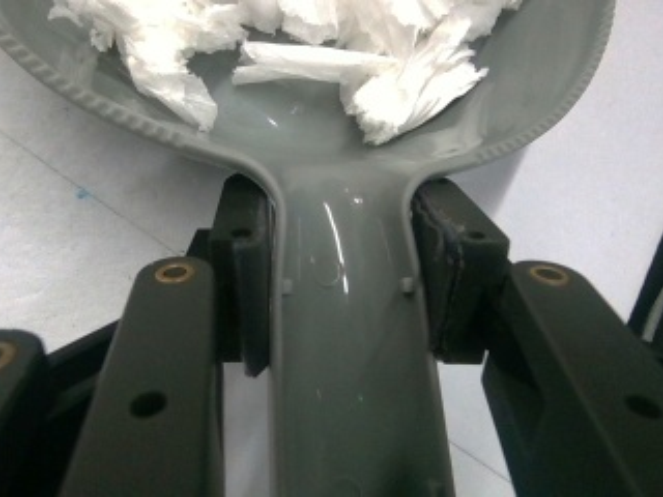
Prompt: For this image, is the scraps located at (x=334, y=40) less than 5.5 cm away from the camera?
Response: no

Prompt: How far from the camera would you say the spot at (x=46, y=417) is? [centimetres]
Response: Maybe 5.9 cm.

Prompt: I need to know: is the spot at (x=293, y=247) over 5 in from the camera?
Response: no

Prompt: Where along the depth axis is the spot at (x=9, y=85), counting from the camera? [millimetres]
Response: Roughly 112 mm from the viewpoint.

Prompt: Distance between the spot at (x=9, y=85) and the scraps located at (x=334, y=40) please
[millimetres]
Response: My estimate is 89 mm.

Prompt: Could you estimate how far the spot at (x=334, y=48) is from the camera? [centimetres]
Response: Somewhere near 13.1 cm.

